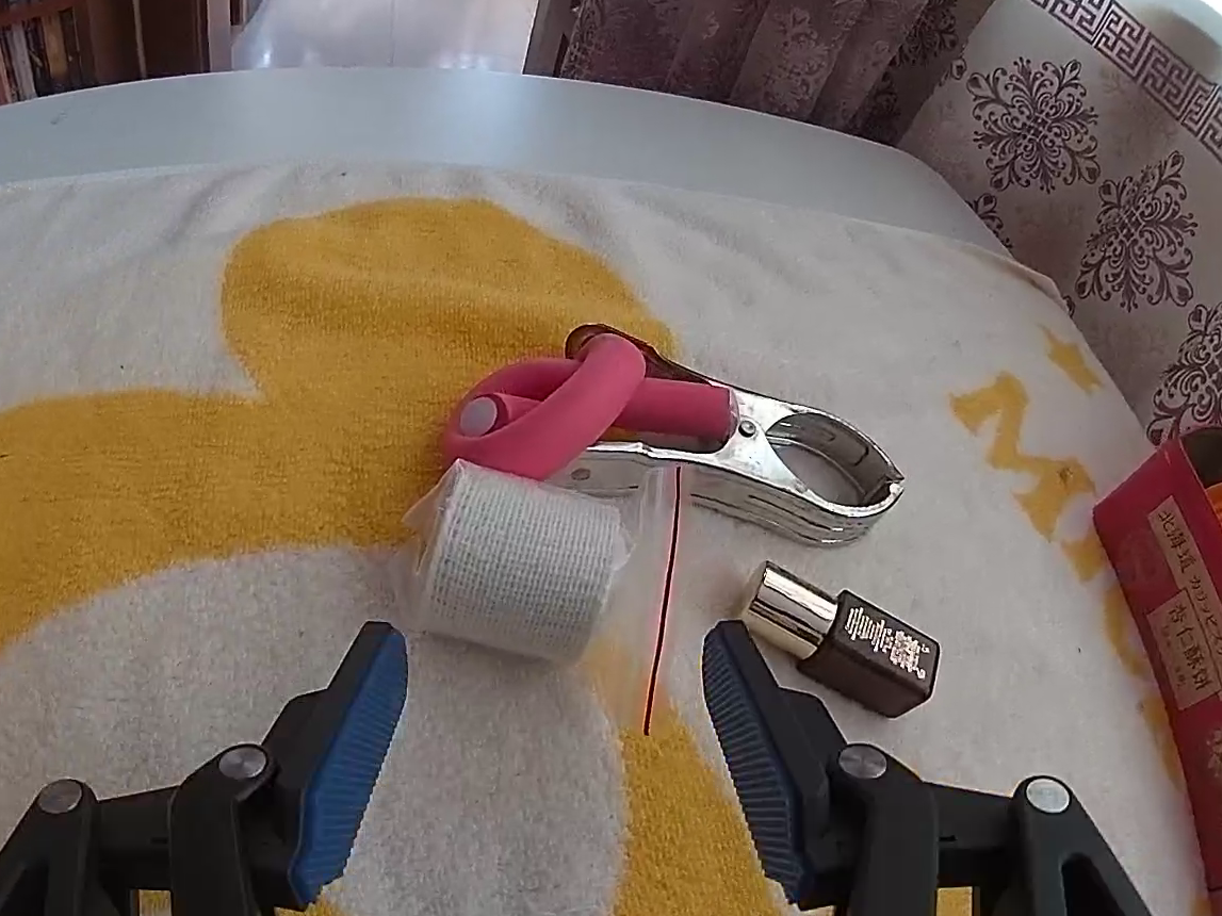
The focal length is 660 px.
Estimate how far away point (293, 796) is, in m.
0.069
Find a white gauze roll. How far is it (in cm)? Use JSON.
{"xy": [518, 558], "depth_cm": 12.8}
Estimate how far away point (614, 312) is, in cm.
23.2
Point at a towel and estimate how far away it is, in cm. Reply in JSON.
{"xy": [62, 476], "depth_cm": 15.0}
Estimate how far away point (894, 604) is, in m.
0.182
